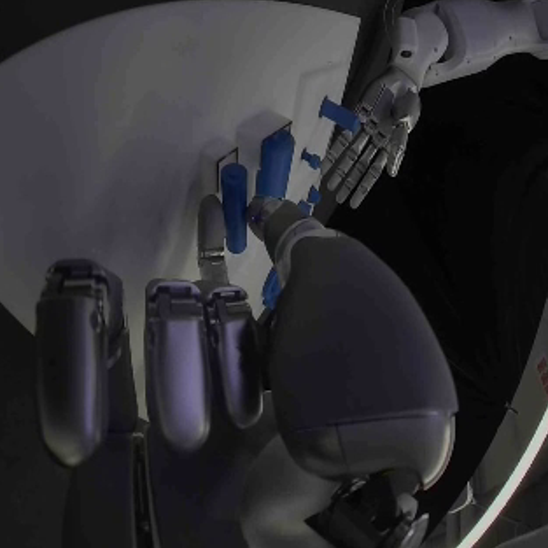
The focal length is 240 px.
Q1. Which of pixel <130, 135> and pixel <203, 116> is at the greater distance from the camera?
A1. pixel <203, 116>

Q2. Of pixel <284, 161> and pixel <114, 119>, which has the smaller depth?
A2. pixel <114, 119>

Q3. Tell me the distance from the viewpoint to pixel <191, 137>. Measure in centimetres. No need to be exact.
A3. 11

